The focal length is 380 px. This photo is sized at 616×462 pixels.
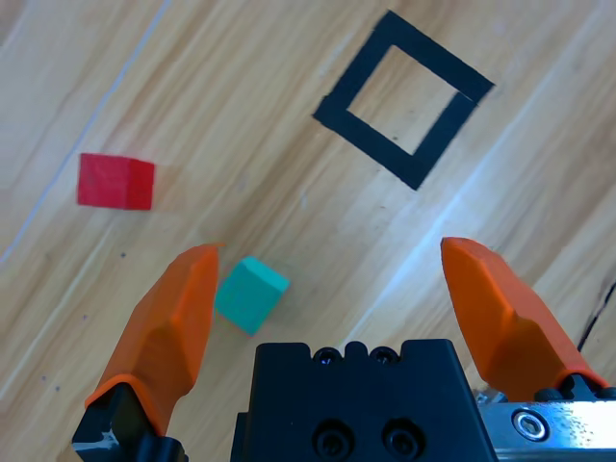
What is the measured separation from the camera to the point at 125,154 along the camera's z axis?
322 millimetres

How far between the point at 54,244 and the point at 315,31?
28.9 cm

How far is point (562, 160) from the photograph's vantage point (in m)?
0.290

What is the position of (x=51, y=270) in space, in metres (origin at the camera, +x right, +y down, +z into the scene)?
(-0.227, 0.033, 0.333)

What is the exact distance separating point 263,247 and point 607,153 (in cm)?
27.8

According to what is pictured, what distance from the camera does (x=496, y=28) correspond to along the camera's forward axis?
0.289 meters

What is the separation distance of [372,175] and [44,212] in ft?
0.938

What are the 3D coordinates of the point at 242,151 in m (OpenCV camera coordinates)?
(-0.054, -0.068, 0.312)

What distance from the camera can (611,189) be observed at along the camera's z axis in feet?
0.944

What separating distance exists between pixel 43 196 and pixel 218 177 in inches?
6.27

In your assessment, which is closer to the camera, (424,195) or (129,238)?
(424,195)

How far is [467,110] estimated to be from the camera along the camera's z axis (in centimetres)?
29.5

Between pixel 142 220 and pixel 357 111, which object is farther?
pixel 142 220

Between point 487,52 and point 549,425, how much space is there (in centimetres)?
30.3

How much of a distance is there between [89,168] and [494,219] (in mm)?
315

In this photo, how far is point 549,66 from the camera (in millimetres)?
288

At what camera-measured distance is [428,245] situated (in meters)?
0.302

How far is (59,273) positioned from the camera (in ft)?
1.091

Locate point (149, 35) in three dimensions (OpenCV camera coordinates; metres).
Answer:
(-0.132, -0.167, 0.314)

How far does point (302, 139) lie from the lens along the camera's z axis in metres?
0.307
